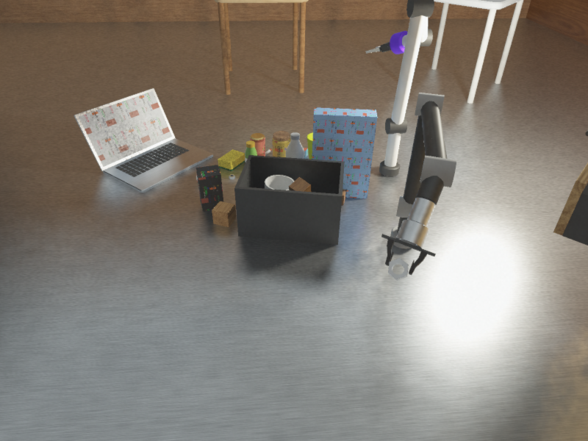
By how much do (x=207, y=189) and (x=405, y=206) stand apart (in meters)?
0.608

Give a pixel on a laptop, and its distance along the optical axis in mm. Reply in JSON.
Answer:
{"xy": [137, 142], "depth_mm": 1739}

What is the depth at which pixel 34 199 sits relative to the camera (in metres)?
1.501

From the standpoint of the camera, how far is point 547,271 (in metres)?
1.235

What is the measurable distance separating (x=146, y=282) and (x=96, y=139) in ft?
2.334

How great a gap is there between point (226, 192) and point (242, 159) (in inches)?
8.35

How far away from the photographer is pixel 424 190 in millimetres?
926

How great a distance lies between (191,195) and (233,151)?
290 mm

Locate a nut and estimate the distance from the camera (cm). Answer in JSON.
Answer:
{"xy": [398, 262], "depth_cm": 91.1}

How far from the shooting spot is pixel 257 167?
4.660 feet

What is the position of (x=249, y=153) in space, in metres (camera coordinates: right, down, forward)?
(-0.155, -0.235, 1.565)

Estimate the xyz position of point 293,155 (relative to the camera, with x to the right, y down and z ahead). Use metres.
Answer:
(-0.001, -0.213, 1.468)

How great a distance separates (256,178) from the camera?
4.746ft

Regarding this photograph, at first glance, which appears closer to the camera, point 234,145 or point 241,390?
point 241,390

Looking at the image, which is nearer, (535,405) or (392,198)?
(535,405)

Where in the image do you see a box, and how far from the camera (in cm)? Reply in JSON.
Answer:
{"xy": [209, 187], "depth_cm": 140.8}

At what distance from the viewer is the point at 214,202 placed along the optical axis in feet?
4.744

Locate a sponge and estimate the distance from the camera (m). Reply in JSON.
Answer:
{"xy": [231, 160], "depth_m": 1.658}

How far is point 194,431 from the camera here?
858mm

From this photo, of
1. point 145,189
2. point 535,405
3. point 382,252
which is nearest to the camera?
point 535,405

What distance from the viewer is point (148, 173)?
1.621m
